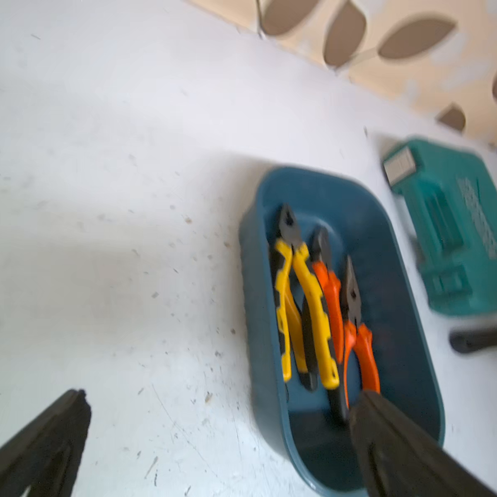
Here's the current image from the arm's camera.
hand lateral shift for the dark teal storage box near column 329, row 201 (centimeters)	11.9 to the right
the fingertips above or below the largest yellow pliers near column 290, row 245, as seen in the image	below
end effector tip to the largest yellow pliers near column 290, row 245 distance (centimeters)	19.8
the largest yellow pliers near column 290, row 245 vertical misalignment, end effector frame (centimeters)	3.5 down
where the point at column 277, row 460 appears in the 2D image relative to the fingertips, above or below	below
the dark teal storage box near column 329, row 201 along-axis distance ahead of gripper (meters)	0.233
